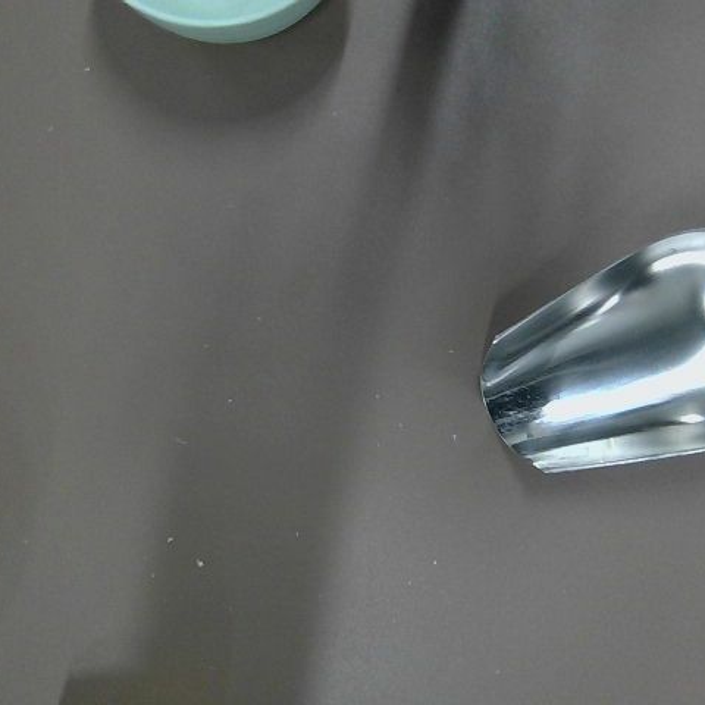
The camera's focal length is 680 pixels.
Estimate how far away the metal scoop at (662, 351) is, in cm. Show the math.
Physical size ~ 9.2 cm
Opposite edges: (643, 250), (681, 452)
Size in pixels = sqrt((681 - 643)**2 + (452 - 250)**2) = 206 px
Depth = focal length * physical size / size in pixels = 680 * 9.2 / 206 = 30.4 cm
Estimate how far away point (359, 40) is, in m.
0.342
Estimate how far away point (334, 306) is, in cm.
33.8
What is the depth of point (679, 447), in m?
0.303
